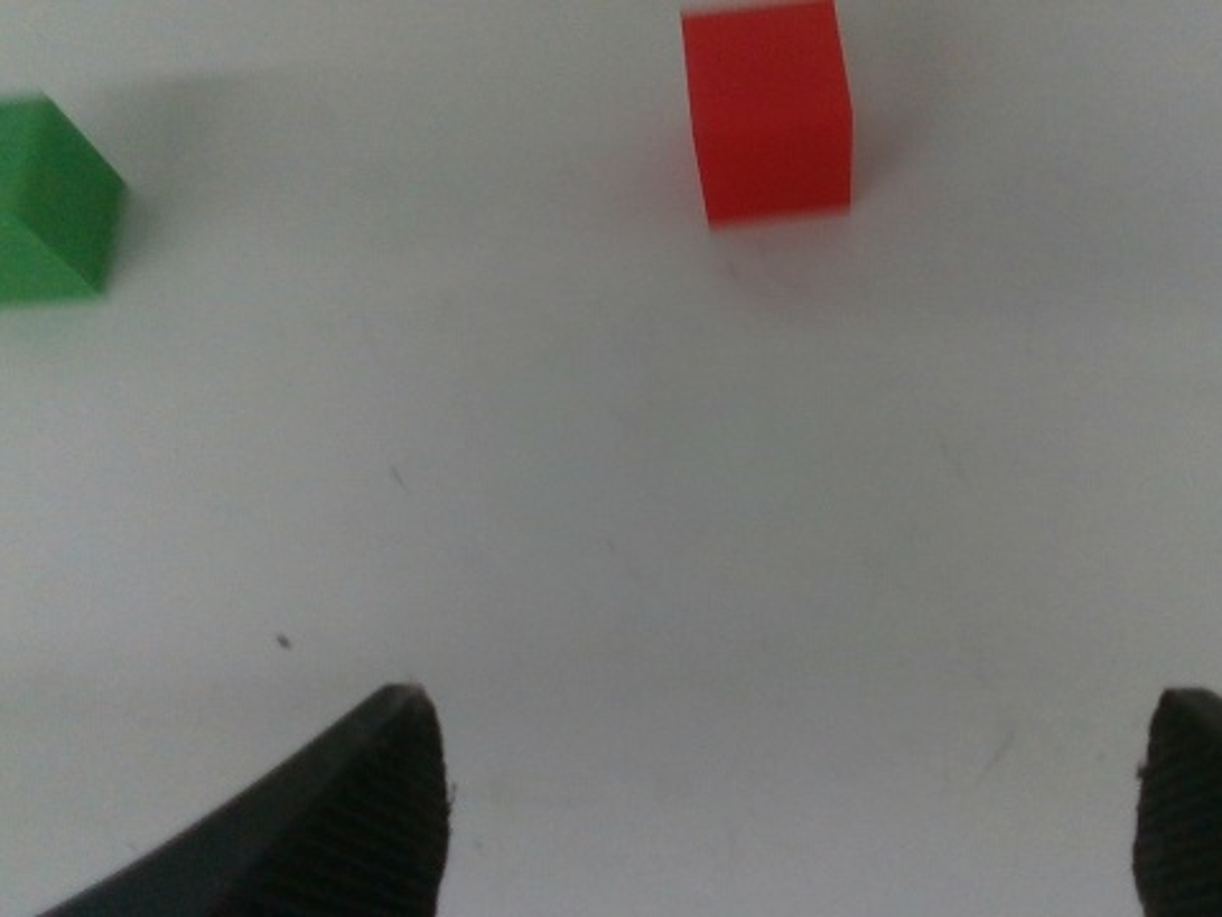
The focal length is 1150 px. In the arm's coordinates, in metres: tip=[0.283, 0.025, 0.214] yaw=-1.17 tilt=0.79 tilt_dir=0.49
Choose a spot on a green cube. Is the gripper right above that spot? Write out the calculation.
Green cube: at (14, 199)
Spot straight below the gripper: (830, 901)
Error right in the picture ≈ -0.248 m
Error up in the picture ≈ 0.203 m
Picture right, in the arm's axes = (cos(yaw), sin(yaw)) = (cos(-1.17), sin(-1.17)) = (0.390, -0.921)
Picture up, in the arm's axes = (-sin(yaw), cos(yaw)) = (0.921, 0.390)
Move = error right * picture right + error up * picture up = -0.248 * (0.390, -0.921) + 0.203 * (0.921, 0.390) = (0.090, 0.308) m
Target = tip + move = (0.283, 0.025) + (0.090, 0.308) = (0.373, 0.333) m
Length of the move = sqrt(0.090^2 + 0.308^2) = 0.321 m
Lined up (within 0.02 m)? 0.321 >= 0.02, so no
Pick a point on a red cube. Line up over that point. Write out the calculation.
Red cube: at (772, 110)
Spot straight below the gripper: (830, 901)
Error right in the picture ≈ -0.010 m
Error up in the picture ≈ 0.218 m
Picture right, in the arm's axes = (cos(yaw), sin(yaw)) = (cos(-1.17), sin(-1.17)) = (0.390, -0.921)
Picture up, in the arm's axes = (-sin(yaw), cos(yaw)) = (0.921, 0.390)
Move = error right * picture right + error up * picture up = -0.010 * (0.390, -0.921) + 0.218 * (0.921, 0.390) = (0.197, 0.094) m
Target = tip + move = (0.283, 0.025) + (0.197, 0.094) = (0.480, 0.119) m
Length of the move = sqrt(0.197^2 + 0.094^2) = 0.218 m
Lined up before moving (within 0.02 m)? 0.218 >= 0.02, so no
